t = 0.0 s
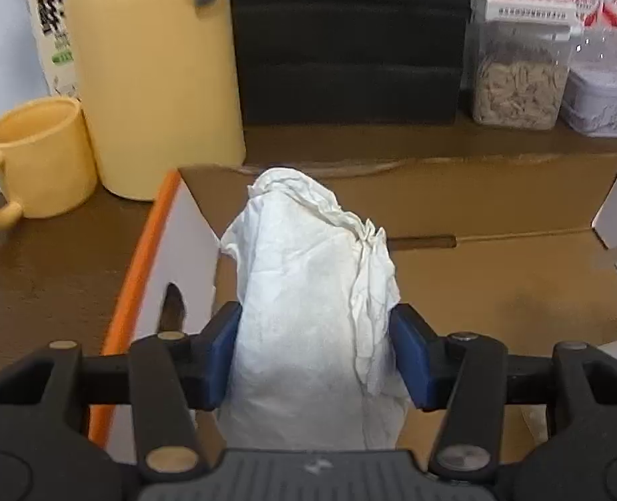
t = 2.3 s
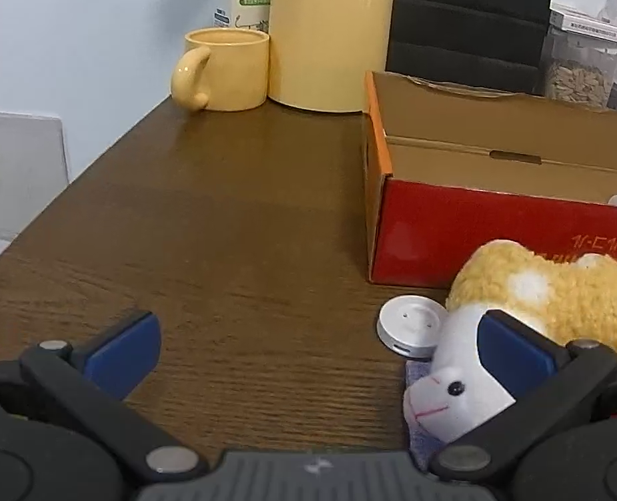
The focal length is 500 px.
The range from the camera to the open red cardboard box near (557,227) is 262mm.
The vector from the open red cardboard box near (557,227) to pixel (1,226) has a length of 1189mm.
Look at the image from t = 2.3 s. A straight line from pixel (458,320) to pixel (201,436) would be 122mm long.
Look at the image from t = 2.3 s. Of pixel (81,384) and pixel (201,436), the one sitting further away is pixel (201,436).
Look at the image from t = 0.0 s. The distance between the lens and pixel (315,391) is 125mm.
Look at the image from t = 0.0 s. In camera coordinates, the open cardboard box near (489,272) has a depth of 330mm.
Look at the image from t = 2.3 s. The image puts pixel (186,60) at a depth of 458mm.
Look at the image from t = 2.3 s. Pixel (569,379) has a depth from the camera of 81mm.
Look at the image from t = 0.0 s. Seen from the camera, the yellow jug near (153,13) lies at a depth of 316mm.
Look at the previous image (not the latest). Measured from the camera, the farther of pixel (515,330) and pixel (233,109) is pixel (233,109).
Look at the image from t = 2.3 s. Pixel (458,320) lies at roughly 206mm from the camera.
